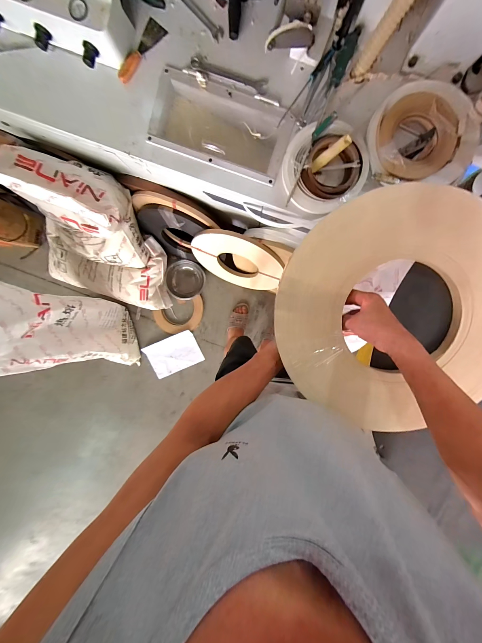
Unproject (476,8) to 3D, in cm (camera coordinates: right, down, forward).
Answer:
(48.0, -63.7, 49.4)

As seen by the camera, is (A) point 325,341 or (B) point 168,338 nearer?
(A) point 325,341

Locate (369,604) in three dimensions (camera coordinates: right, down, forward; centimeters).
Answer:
(7.6, 16.8, 14.4)

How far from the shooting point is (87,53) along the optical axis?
0.608 meters

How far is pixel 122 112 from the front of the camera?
0.671 meters

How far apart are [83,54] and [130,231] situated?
49.9cm

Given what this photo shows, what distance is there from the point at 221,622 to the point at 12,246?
1594 millimetres

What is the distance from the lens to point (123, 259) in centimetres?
107.4

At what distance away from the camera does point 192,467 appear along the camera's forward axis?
270 mm

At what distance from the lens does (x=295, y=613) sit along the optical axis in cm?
15.2

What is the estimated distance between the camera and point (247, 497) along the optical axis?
0.215 meters

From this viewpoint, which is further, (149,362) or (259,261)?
(149,362)

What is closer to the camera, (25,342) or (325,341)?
(325,341)

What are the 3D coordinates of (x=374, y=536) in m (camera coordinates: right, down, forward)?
(0.105, 0.169, 0.190)

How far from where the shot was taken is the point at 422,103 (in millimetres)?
616

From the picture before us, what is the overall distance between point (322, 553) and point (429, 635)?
61 mm

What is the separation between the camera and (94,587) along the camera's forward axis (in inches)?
6.46

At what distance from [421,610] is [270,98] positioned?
92.1 cm

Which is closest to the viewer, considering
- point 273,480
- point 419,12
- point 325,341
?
point 273,480

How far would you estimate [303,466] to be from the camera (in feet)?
0.878

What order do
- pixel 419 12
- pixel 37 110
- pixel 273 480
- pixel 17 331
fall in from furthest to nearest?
1. pixel 17 331
2. pixel 37 110
3. pixel 419 12
4. pixel 273 480

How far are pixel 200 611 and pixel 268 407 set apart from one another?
262 millimetres

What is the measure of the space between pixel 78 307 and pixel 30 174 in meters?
0.490
